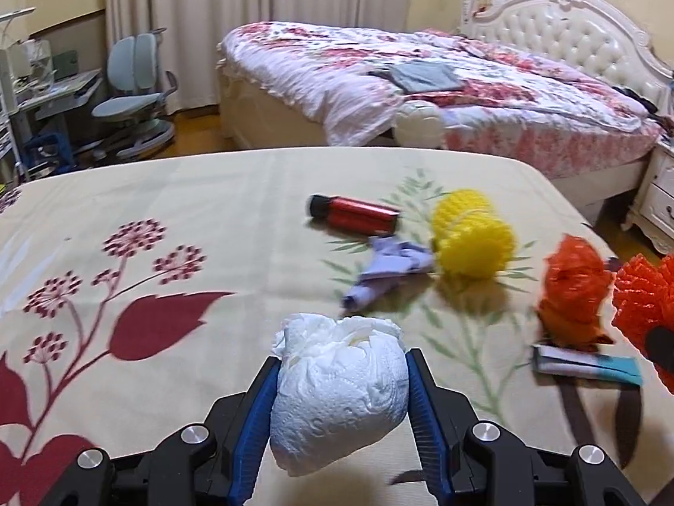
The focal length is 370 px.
the pink floral quilt at (496, 91) camera distance: 783 millimeters
deeper object, the flowered sheet at (100, 244) vs the purple scrap at (389, 273): the flowered sheet
larger camera distance the red can at (354, 215) or the grey chair at (136, 95): the grey chair
distance camera to the crumpled white tissue ball at (341, 398): 94 millimeters
Euclidean distance the grey chair at (136, 95) to the pink floral quilt at (496, 91): 2217 millimeters
